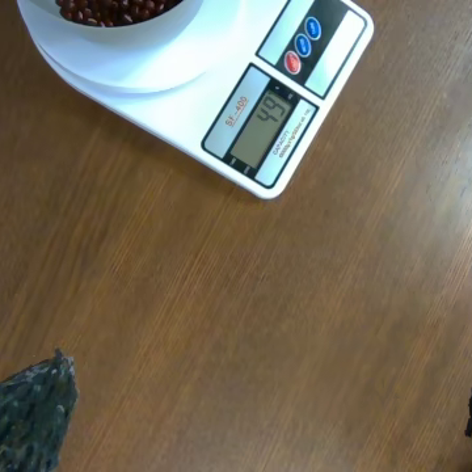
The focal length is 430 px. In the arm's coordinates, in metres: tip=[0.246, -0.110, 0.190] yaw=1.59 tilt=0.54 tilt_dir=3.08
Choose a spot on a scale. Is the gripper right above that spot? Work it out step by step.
Scale: pixel (222, 74)
Spot straight below the gripper: (263, 309)
Gap right in the image ≈ -0.030 m
Gap up in the image ≈ 0.157 m
Image right, in the arm's axes = (cos(yaw), sin(yaw)) = (cos(1.59), sin(1.59)) = (-0.019, 1.000)
Image up, in the arm's axes = (-sin(yaw), cos(yaw)) = (-1.000, -0.019)
Move = gap right × image right + gap up × image up = -0.030 × (-0.019, 1.000) + 0.157 × (-1.000, -0.019) = (-0.156, -0.033) m
Target = tip + move = (0.246, -0.110) + (-0.156, -0.033) = (0.090, -0.143) m
Length of the move = √((-0.156)² + (-0.033)²) = 0.159 m
Lined up (within 0.02 m)? 0.159 ≥ 0.02, so no
